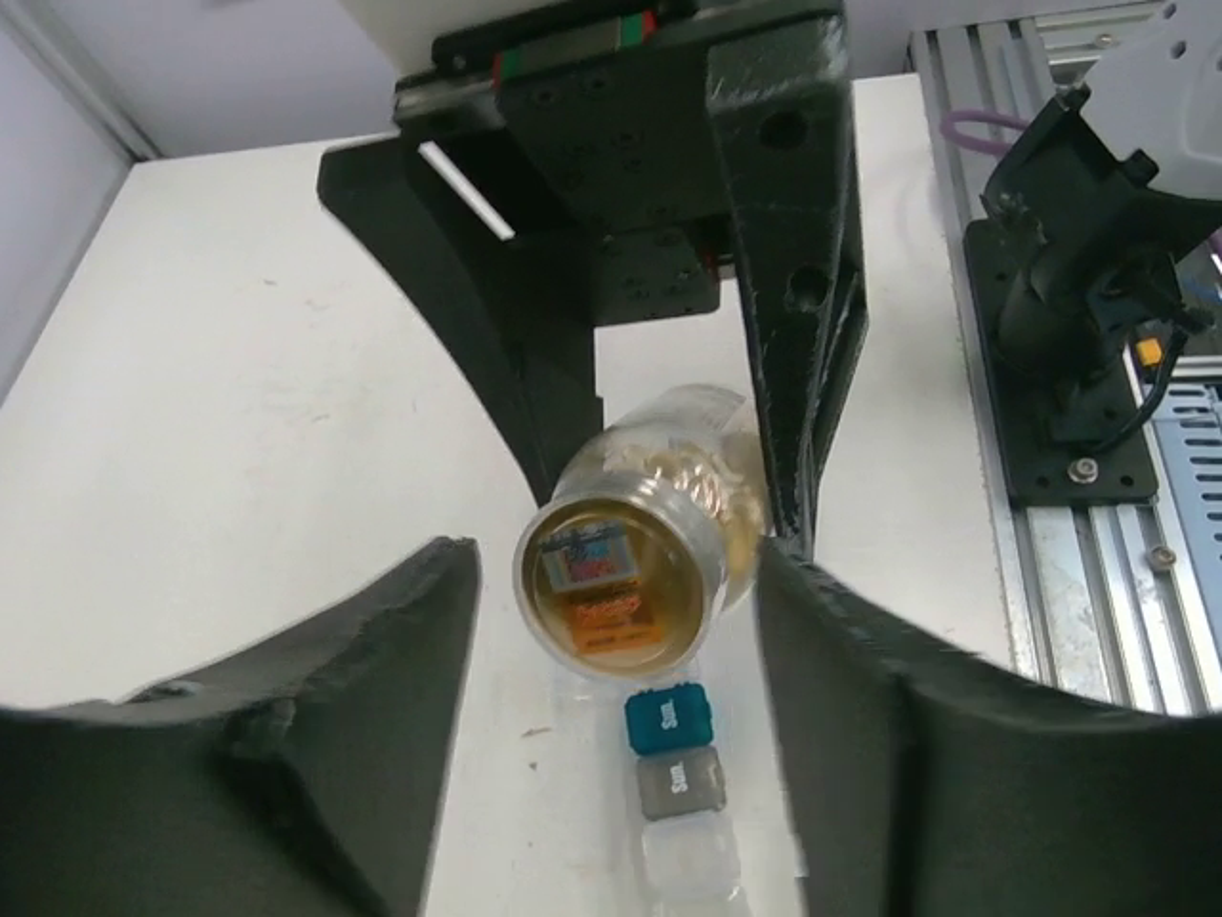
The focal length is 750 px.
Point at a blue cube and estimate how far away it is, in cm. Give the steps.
Pixel: (669, 721)
Endpoints: (629, 726), (711, 712)
Apparent span = √((711 − 629)² + (726 − 712)²) = 83 px
Real span ≈ 4.0 cm
Depth = focal length × real span / apparent span = 750 × 4.0 / 83 = 36.1 cm
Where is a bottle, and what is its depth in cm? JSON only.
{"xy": [638, 553], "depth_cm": 13.7}
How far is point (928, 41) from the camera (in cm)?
58.2
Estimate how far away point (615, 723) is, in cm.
37.8
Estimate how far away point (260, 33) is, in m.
0.628
